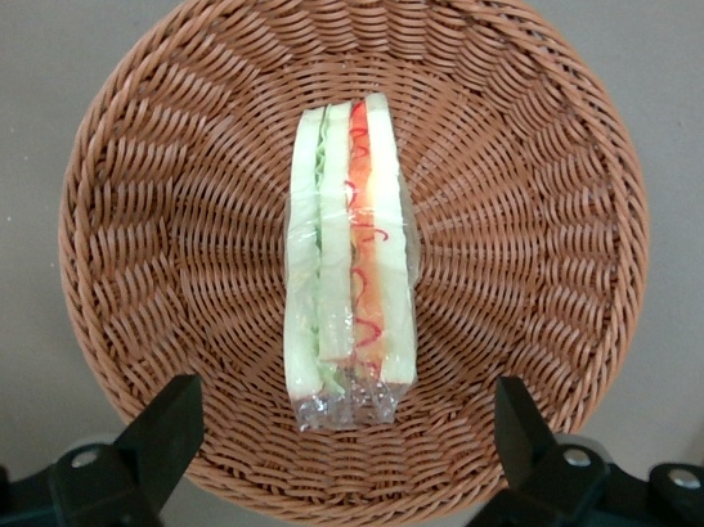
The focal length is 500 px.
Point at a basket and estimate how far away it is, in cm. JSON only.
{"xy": [515, 103], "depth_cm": 26.7}
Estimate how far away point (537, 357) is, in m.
0.283
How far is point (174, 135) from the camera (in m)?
0.268
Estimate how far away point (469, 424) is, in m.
0.287
